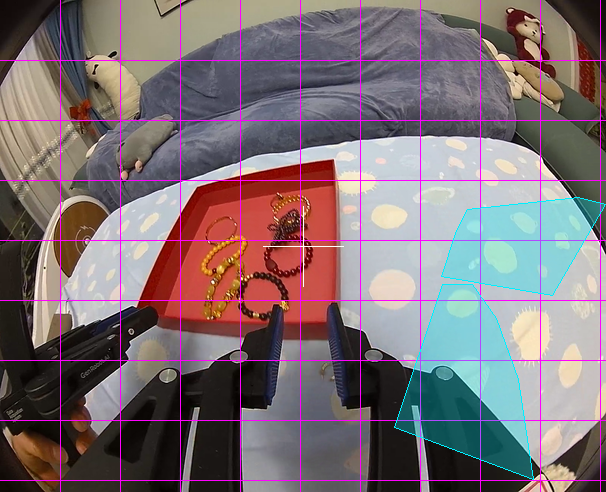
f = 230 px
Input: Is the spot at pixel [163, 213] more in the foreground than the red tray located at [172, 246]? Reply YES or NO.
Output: NO
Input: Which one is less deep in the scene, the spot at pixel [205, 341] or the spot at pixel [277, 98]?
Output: the spot at pixel [205, 341]
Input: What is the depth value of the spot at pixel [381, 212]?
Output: about 299 millimetres
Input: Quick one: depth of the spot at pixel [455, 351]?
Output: about 170 millimetres
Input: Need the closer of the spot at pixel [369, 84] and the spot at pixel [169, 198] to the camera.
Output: the spot at pixel [169, 198]
